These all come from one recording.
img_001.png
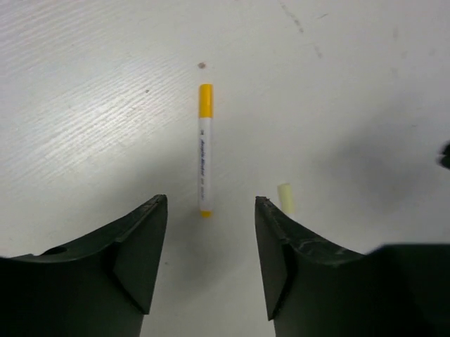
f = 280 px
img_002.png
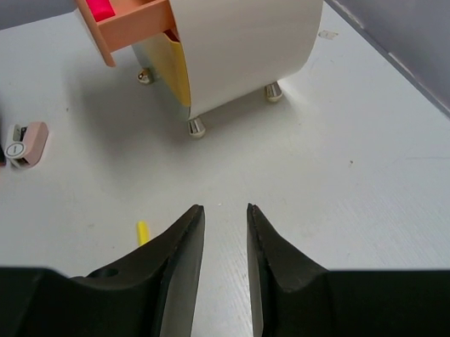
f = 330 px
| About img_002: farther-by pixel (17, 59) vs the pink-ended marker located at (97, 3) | 272 millimetres |
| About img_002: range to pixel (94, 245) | 381 millimetres |
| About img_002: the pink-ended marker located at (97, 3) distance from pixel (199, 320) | 312 millimetres |
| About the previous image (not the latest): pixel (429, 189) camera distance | 349 millimetres |
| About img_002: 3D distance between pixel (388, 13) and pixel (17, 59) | 627 millimetres |
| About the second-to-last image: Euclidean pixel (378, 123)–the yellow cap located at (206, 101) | 206 millimetres |
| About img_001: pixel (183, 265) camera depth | 264 millimetres |
